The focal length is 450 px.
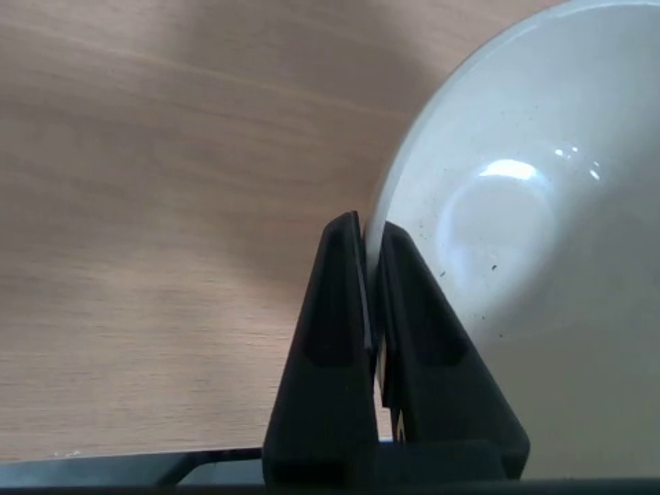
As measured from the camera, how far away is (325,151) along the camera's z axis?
6.92 inches

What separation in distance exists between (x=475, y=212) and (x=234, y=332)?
98 mm

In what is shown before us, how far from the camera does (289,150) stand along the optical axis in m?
0.170

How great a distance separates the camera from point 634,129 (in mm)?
150

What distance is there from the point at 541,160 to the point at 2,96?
0.593 ft

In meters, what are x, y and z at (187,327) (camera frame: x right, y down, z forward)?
(-0.046, 0.026, 0.142)

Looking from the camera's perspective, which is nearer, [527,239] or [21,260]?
[21,260]

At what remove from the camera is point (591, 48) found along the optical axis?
12.4cm

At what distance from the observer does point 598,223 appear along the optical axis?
173 millimetres

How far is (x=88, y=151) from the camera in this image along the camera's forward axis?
14.1 cm

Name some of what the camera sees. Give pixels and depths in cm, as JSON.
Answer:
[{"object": "bowl", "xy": [582, 275], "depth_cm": 17.6}]

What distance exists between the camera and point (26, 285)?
0.127m

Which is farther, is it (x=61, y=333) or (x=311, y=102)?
(x=311, y=102)

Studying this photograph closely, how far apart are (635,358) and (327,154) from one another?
0.139 metres

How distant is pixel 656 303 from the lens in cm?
16.4

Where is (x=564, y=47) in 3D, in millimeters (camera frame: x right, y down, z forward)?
(65, -56, 123)

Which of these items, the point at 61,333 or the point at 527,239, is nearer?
the point at 61,333

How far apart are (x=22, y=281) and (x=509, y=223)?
0.543 feet
